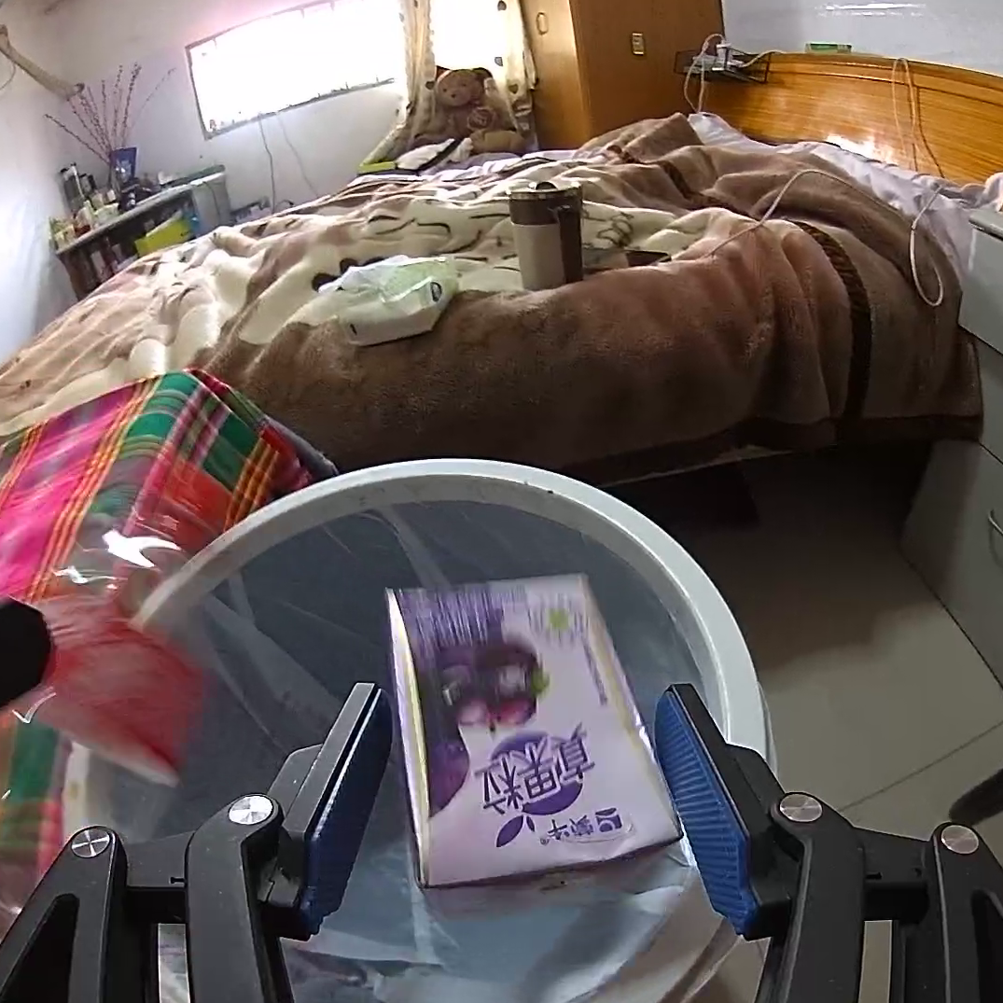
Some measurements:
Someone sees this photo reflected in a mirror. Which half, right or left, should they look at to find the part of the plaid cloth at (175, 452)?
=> Right
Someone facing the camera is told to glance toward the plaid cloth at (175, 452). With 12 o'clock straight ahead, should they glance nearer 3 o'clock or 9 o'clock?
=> 3 o'clock
